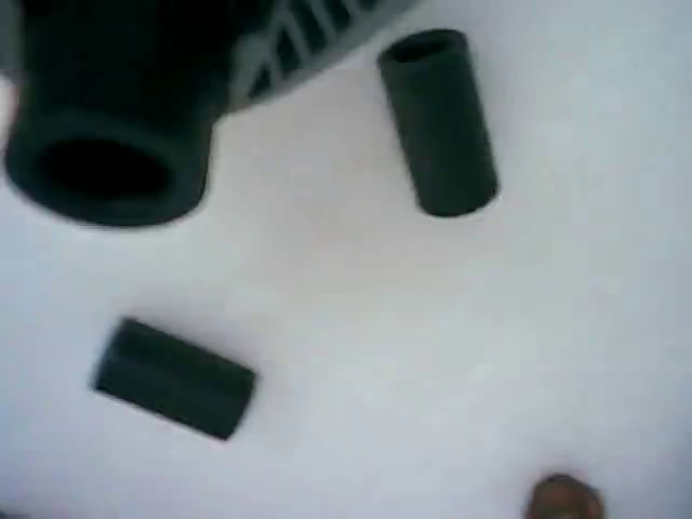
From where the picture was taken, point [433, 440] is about 21.4 centimeters away.
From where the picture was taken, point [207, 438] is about 21.0 centimeters away.
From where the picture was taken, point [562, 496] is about 19.9 centimeters away.
